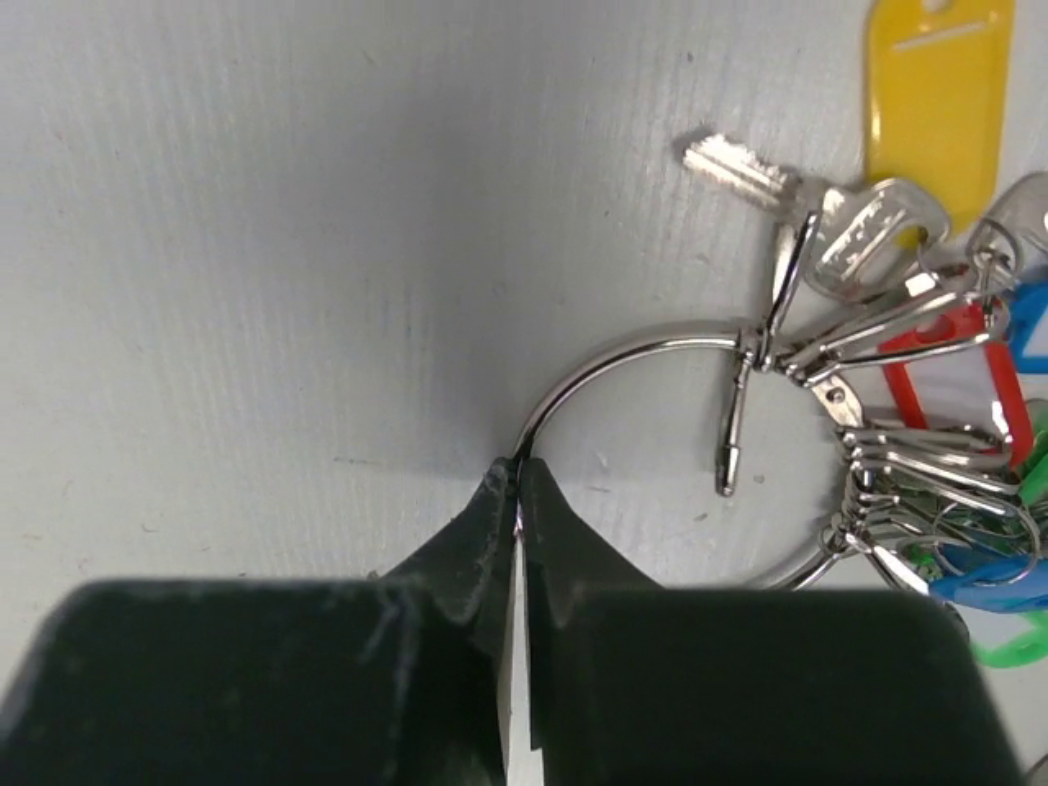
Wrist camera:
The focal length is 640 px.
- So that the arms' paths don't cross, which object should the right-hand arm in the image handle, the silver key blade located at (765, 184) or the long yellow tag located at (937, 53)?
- The long yellow tag
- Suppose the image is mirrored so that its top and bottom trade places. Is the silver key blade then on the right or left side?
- Right
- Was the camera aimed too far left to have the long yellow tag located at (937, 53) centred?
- Yes
